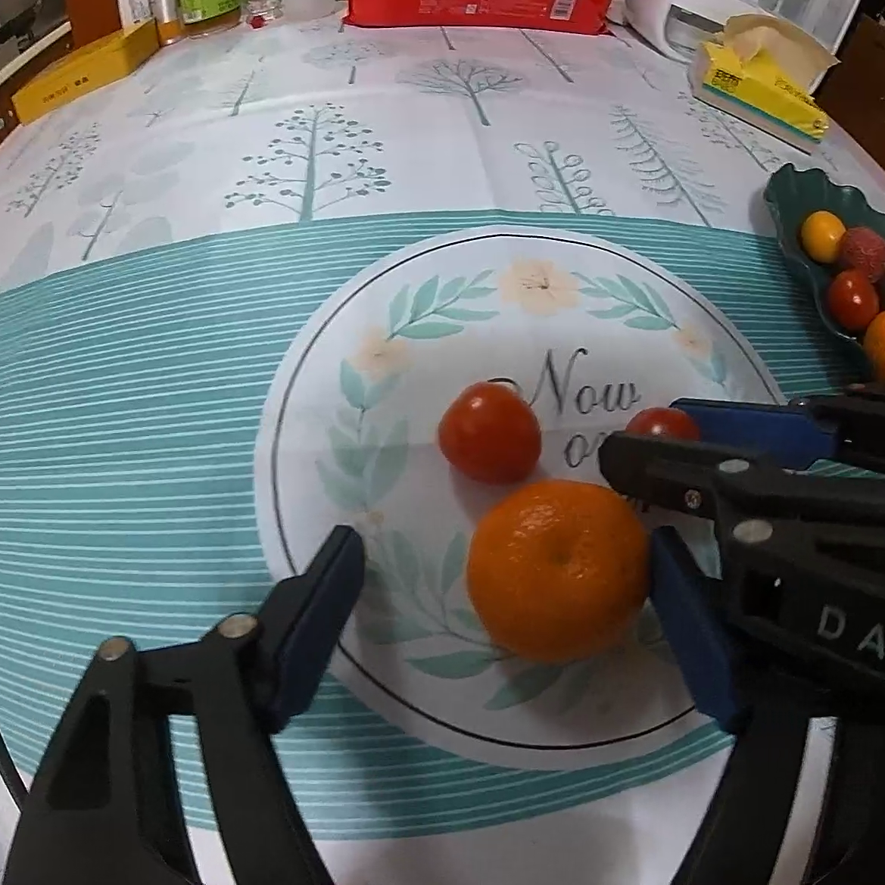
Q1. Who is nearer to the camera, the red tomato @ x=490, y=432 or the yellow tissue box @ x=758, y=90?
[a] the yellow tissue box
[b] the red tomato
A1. [b]

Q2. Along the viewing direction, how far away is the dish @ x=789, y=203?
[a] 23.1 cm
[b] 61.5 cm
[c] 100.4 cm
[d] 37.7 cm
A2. [a]

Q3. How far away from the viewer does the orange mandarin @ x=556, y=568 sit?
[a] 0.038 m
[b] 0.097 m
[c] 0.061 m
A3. [b]

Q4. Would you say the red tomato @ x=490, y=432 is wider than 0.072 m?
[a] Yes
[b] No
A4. [b]

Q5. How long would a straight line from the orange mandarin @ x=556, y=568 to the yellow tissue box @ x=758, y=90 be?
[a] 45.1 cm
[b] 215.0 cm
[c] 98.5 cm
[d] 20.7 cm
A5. [a]

